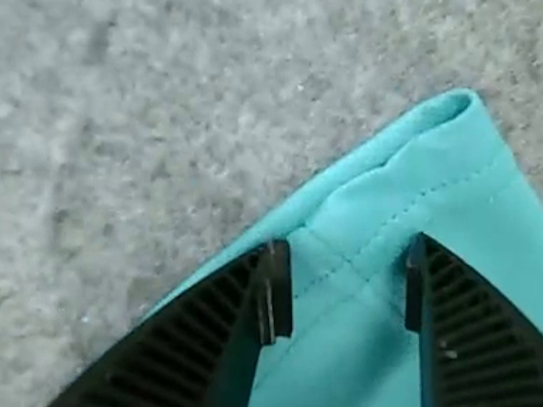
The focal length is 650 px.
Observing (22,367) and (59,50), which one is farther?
(22,367)

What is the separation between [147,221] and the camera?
0.121 m

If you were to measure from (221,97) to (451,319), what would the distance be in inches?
2.13

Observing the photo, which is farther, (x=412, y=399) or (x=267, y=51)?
(x=412, y=399)

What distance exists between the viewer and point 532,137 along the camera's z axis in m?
0.126

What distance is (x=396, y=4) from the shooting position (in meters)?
0.112

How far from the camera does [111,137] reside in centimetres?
11.5

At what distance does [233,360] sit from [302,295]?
0.030 meters

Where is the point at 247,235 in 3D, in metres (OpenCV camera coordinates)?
(-0.005, 0.006, 0.126)

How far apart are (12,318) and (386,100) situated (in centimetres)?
8.0

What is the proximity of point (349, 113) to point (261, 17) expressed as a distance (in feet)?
0.079

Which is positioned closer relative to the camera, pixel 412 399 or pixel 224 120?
pixel 224 120

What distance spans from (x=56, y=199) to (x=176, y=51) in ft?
0.111

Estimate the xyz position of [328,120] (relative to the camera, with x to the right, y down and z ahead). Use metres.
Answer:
(0.011, -0.015, 0.119)

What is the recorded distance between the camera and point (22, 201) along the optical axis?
0.117 metres

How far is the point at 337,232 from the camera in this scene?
0.126 meters

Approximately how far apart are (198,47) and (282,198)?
0.106 ft

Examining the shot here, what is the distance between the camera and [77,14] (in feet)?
0.348

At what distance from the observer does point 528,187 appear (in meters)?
0.128

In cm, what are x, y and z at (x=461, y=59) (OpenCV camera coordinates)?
(3.5, -2.7, 11.8)

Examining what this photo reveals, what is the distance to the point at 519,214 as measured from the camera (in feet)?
0.420
